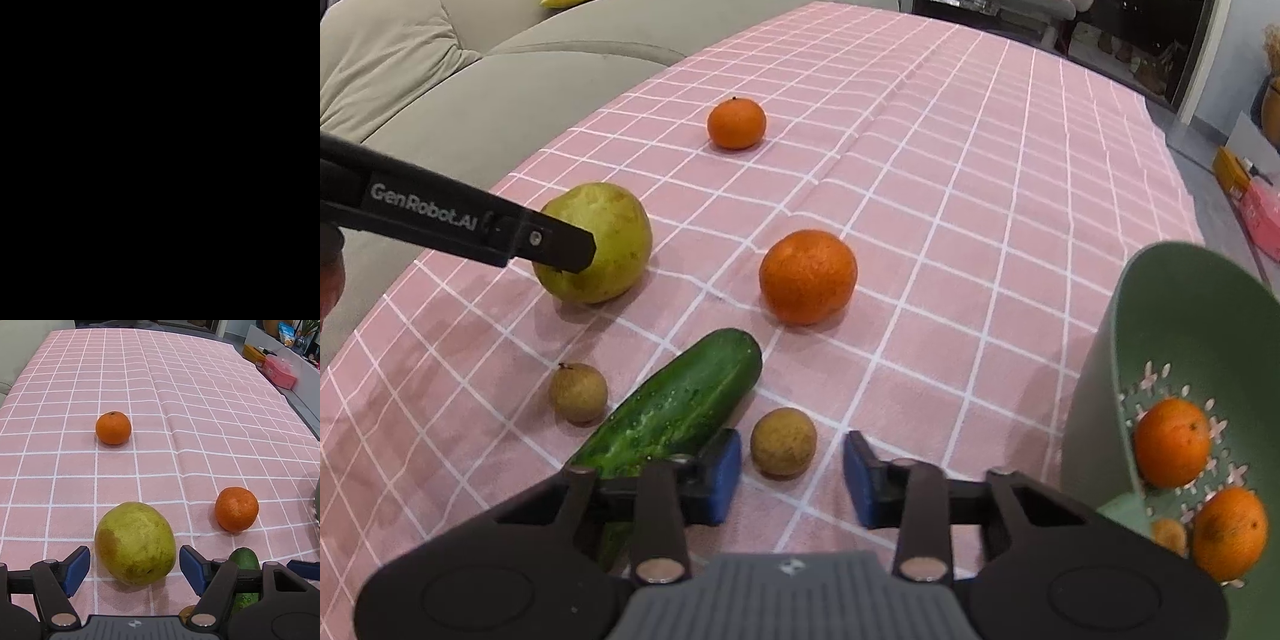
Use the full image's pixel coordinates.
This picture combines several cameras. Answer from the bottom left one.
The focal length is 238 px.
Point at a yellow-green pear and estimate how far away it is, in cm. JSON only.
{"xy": [135, 542], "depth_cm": 15.9}
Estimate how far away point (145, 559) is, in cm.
15.7
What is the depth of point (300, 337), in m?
1.342
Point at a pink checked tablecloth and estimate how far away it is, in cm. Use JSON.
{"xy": [165, 376], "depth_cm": 42.9}
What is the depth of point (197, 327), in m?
2.249
